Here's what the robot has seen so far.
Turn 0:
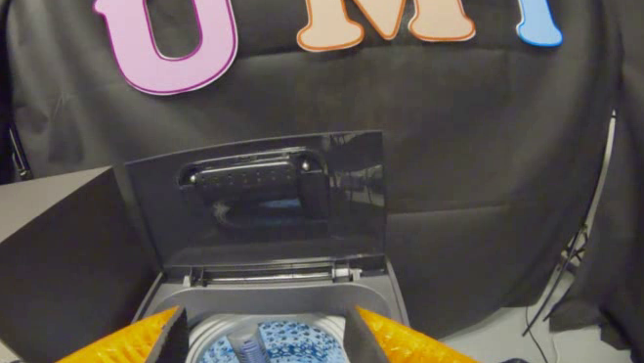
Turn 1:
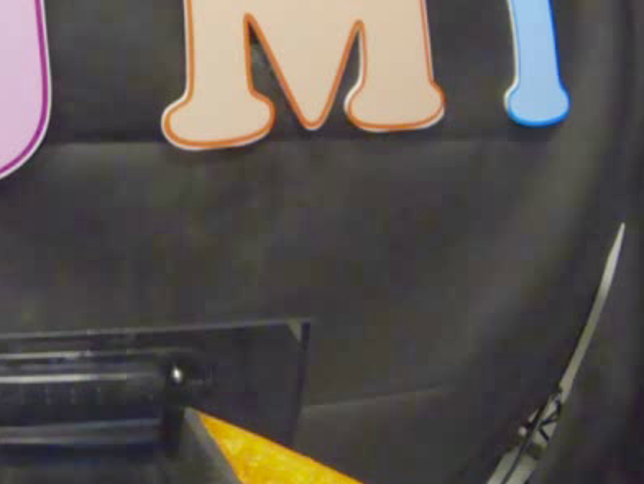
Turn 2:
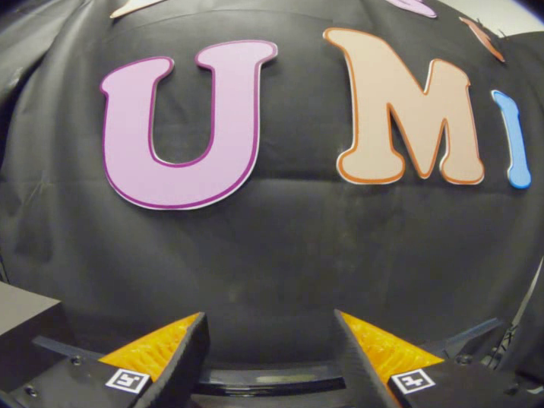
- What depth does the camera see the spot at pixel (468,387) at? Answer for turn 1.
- about 769 millimetres
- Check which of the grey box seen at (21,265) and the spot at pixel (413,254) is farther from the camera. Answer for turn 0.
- the spot at pixel (413,254)
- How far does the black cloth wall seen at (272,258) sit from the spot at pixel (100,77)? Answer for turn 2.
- about 491 millimetres
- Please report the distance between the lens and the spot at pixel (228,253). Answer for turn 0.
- about 452 millimetres
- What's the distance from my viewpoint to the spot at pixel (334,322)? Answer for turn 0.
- about 415 millimetres
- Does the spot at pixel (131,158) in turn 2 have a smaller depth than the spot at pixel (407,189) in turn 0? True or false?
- true
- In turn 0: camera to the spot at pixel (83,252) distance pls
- about 317 millimetres
